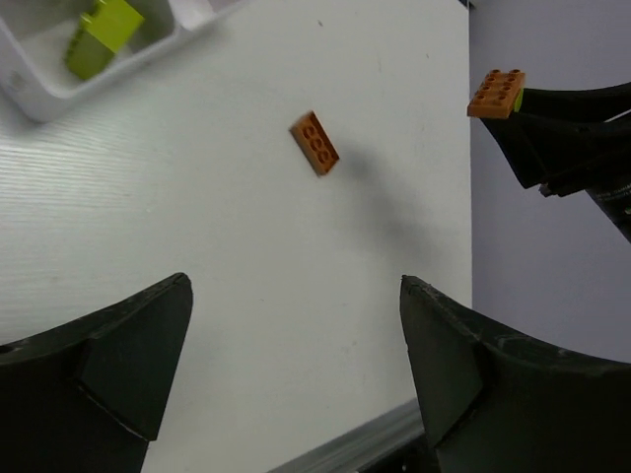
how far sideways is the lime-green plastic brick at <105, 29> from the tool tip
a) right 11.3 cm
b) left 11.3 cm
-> b)
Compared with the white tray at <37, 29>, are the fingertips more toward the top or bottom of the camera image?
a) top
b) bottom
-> b)
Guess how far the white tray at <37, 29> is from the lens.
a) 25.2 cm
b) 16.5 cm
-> a)
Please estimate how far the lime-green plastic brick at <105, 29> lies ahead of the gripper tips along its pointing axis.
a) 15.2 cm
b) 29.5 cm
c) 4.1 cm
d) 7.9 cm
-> a)
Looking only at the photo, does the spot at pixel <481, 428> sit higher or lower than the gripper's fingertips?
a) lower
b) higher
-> a)
